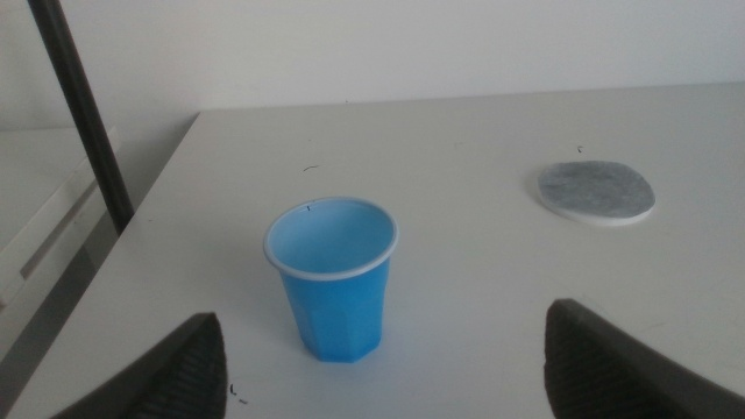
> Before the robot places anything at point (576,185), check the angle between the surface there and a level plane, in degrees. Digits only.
1
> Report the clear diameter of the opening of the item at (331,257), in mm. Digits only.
65
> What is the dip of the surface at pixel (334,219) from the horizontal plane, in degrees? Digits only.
89
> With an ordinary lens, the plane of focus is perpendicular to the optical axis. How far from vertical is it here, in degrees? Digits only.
34
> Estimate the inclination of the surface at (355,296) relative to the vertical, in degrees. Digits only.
8
